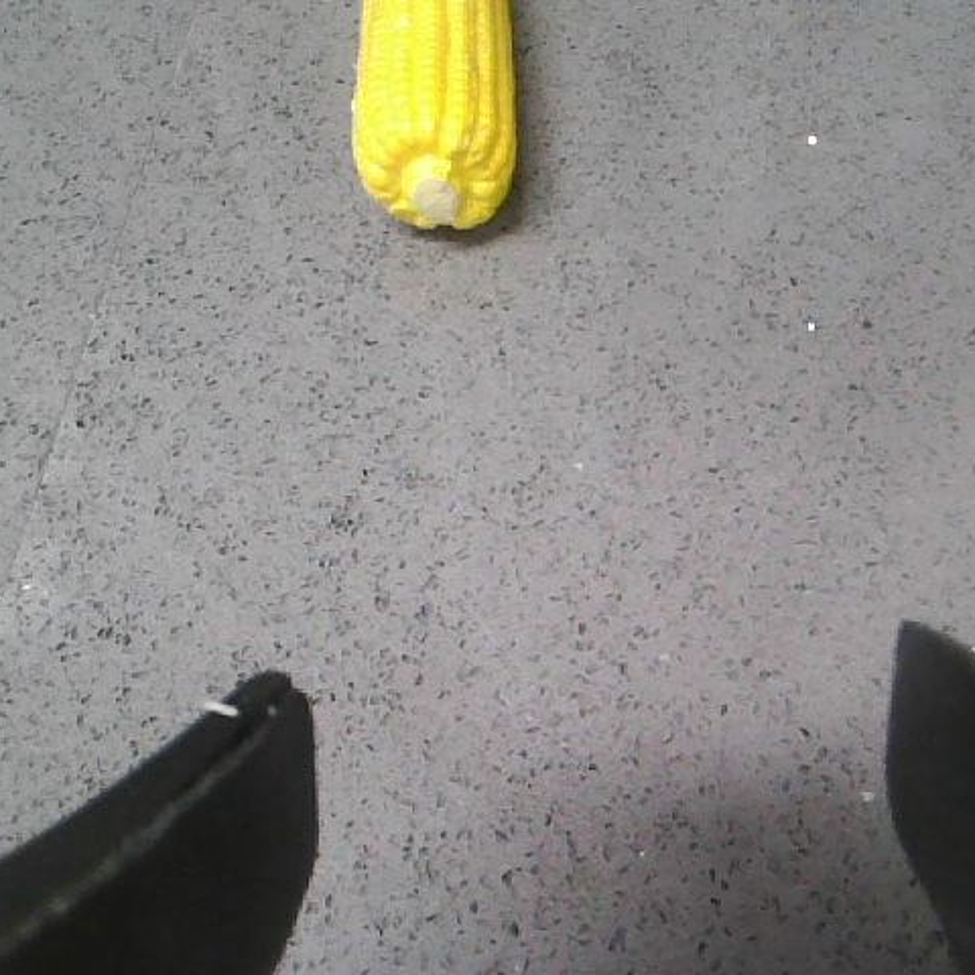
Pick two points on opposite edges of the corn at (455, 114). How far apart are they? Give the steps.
Physical size ≈ 4.8 cm
Edge pixels: (354, 114), (512, 114)
Size in pixels = 512 - 354 = 158 px
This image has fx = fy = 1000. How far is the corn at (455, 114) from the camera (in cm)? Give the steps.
Depth = focal length · physical size / size in pixels = 1000 · 4.8 / 158 = 30.4 cm
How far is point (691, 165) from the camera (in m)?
0.346
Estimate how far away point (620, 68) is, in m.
0.370
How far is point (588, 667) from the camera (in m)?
0.254
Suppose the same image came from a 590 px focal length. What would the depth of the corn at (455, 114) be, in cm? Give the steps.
Depth = focal length · physical size / size in pixels = 590 · 4.8 / 158 = 17.9 cm
